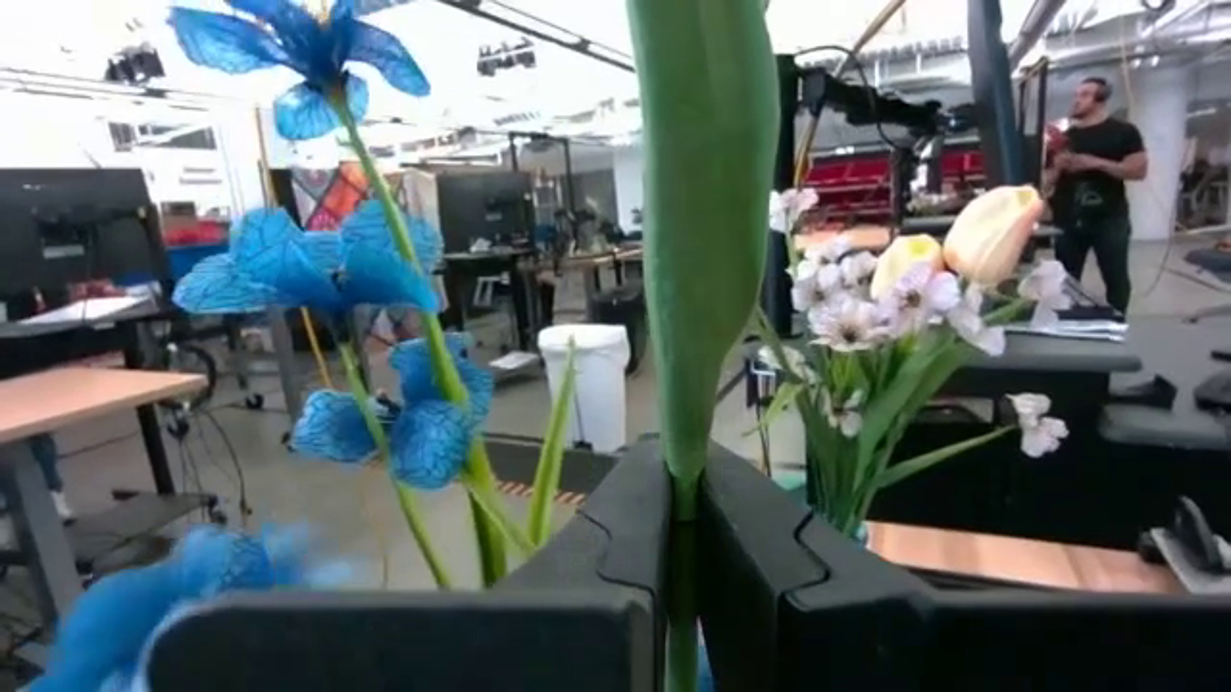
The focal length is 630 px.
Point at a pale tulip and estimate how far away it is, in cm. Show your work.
Pixel: (993, 227)
Endpoints: (967, 280), (1012, 186)
Apparent span = √((1012 - 967)² + (280 - 186)²) = 104 px
Real span ≈ 4.8 cm
Depth = focal length × real span / apparent span = 630 × 4.8 / 104 = 29.1 cm
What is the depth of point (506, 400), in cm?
403.1
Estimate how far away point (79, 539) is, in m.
2.411
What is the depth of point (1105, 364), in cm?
70.0
